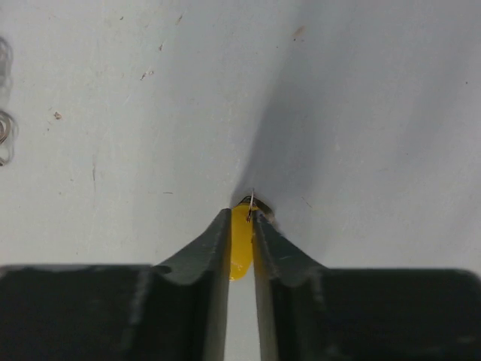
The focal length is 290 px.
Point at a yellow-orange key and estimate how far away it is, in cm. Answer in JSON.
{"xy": [240, 244], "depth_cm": 15.1}
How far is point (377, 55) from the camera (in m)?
0.13
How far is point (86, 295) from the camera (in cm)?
3.1
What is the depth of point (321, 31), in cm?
12.7
